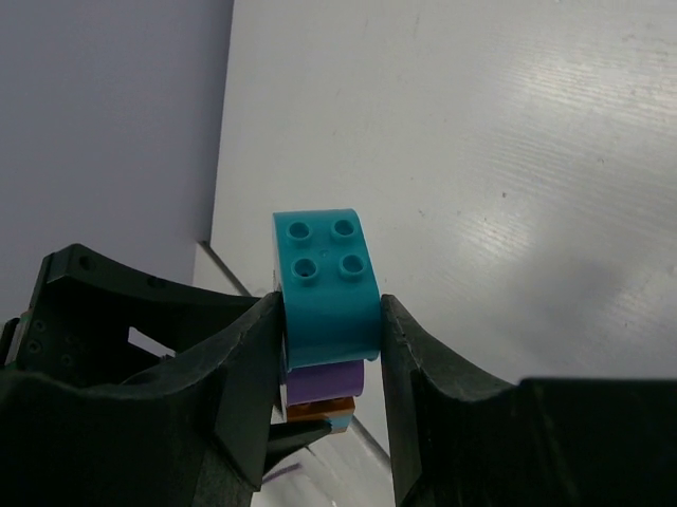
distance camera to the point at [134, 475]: 5.1cm
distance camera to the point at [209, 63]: 65.0cm
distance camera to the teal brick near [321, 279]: 13.9cm
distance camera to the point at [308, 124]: 46.0cm
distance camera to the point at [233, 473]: 8.2cm
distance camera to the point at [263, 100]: 53.6cm
